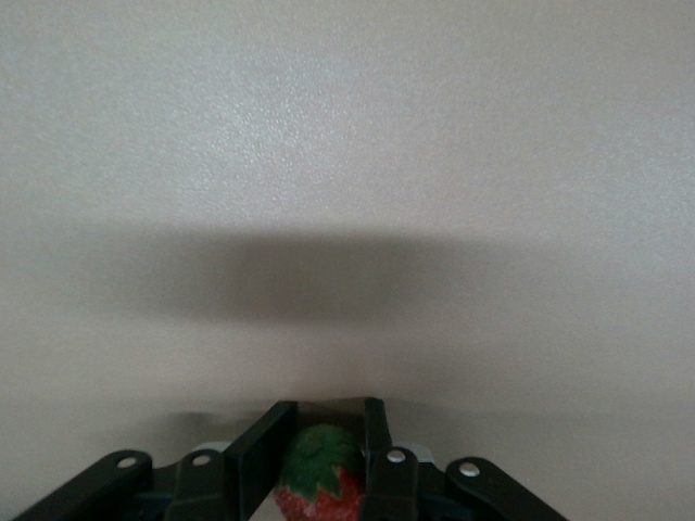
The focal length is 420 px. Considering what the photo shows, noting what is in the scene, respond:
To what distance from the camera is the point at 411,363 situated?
15.2cm

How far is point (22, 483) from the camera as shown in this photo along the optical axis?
0.145 meters

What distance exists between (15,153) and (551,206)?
176 mm

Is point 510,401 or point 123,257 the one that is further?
point 510,401

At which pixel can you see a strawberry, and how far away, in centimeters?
(318, 478), 12.5 centimeters

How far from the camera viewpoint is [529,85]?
14.1 cm

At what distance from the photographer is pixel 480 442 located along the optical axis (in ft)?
0.523

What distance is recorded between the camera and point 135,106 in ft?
0.427

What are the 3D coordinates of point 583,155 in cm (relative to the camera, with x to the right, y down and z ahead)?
(8.1, -3.8, 14.6)

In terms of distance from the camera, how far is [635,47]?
14.2 centimetres

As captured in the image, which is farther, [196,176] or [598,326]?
[598,326]

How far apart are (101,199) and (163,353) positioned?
0.054m

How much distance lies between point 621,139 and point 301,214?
115mm

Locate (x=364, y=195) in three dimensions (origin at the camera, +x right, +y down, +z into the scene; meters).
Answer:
(0.005, -0.023, 0.141)

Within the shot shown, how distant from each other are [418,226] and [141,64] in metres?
0.102

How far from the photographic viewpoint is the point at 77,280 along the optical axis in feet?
0.447

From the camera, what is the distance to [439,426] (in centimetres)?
15.6
